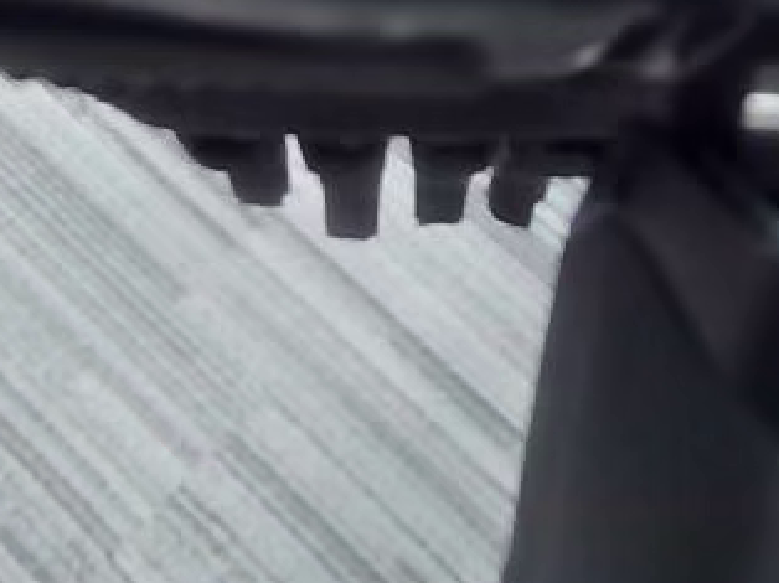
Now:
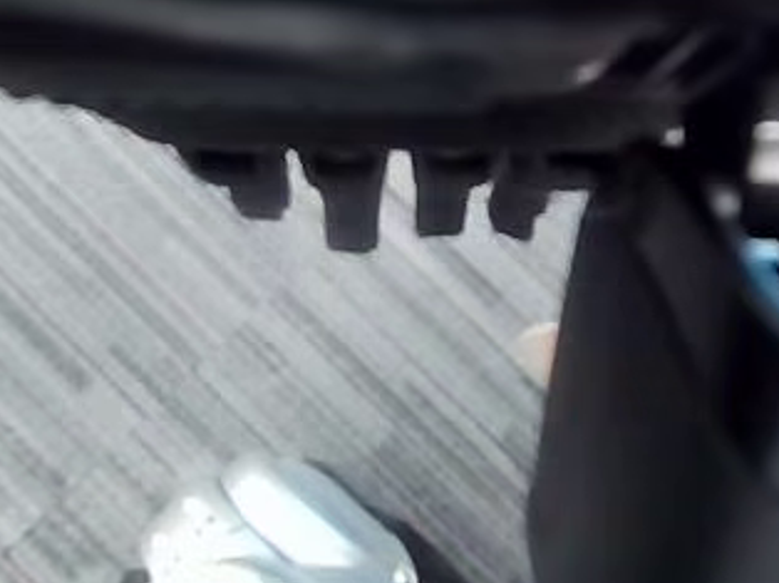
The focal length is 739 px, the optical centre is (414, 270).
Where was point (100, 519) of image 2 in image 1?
out of view
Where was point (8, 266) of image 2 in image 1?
out of view
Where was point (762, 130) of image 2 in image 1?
moved
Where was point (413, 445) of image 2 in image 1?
out of view
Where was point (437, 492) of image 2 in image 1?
out of view
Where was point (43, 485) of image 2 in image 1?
out of view
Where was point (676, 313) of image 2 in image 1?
on the gripper
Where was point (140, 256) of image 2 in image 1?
[46, 401]
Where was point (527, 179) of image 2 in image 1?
on the gripper
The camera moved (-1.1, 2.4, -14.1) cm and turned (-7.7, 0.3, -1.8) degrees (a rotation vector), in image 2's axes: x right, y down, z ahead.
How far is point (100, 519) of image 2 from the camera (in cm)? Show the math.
Match in image 1: out of view, so can't triangulate
Depth by eye ≈ 59.1 cm
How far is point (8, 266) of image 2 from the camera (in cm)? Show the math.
Match in image 1: out of view, so can't triangulate
Depth by eye ≈ 61.2 cm
